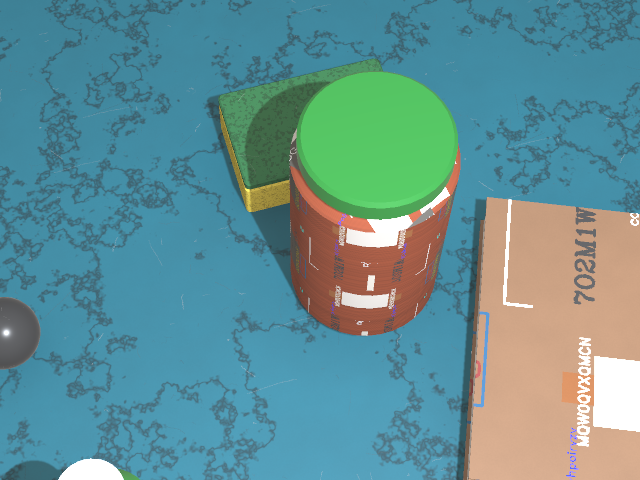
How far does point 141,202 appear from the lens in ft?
2.430

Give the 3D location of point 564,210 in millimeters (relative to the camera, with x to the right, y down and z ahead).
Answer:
(141, -17, 710)

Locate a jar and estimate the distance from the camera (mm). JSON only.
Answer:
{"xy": [370, 200], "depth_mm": 571}

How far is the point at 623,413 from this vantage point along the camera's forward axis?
65.4cm

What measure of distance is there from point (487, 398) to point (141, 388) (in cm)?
19.1

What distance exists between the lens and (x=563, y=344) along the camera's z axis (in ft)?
2.203

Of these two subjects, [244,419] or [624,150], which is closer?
[244,419]

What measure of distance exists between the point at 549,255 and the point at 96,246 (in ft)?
0.863

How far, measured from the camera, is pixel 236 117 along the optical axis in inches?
28.70

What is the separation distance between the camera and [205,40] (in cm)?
79.7

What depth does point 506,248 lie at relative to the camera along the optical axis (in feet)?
2.290

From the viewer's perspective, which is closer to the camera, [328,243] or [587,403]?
[328,243]

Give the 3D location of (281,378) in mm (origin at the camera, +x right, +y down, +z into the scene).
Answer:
(-22, 78, 690)

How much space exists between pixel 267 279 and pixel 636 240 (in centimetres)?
21.3

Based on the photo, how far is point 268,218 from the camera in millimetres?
737

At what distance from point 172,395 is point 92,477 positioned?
163 mm

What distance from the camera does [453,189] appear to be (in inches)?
23.52

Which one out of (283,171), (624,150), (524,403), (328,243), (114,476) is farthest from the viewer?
(624,150)
